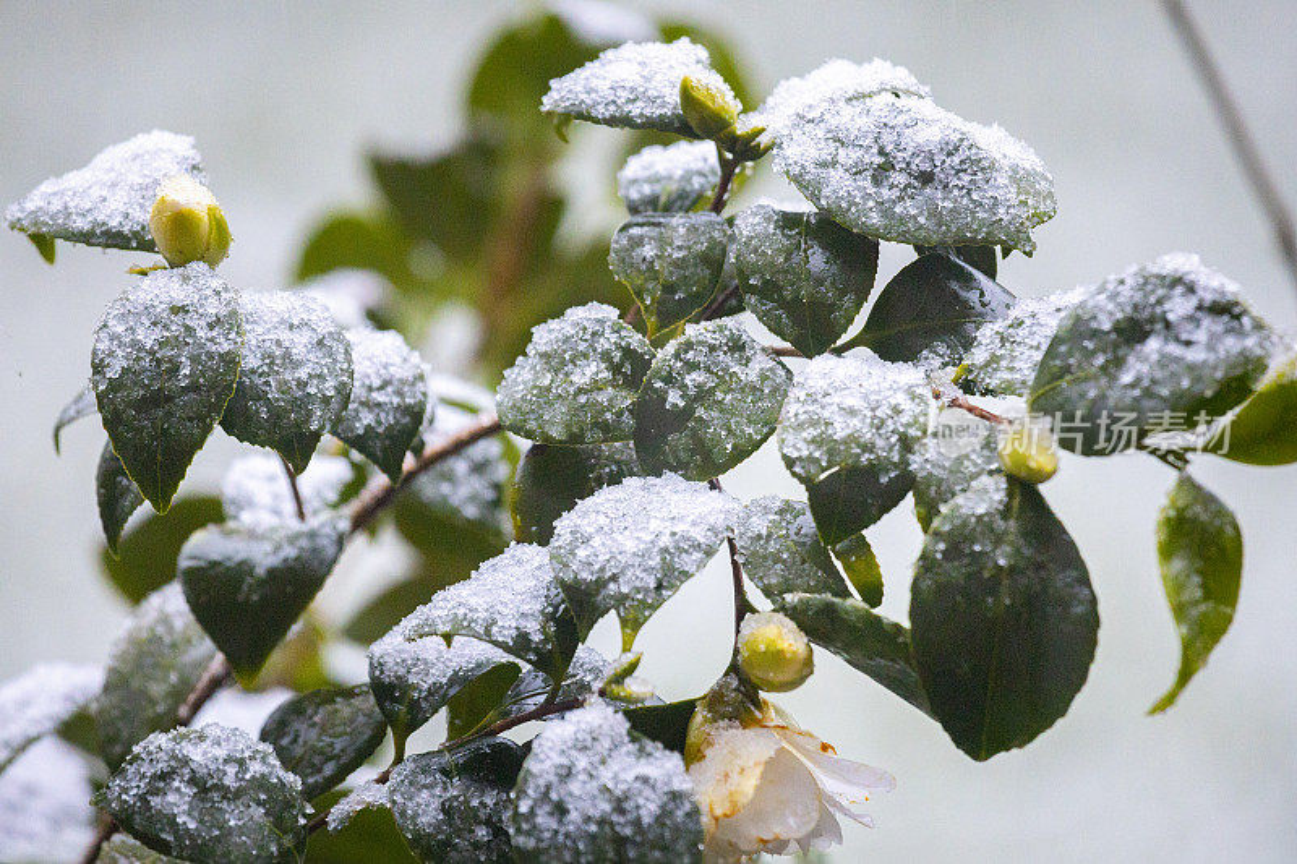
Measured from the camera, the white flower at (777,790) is 36.0 cm away.
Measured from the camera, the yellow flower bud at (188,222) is 37.5 cm away.
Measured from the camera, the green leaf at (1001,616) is 33.7 cm away.
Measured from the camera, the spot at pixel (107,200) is 39.1 cm away.
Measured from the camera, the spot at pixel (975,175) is 36.9 cm away.
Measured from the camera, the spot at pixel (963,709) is 33.9 cm away.
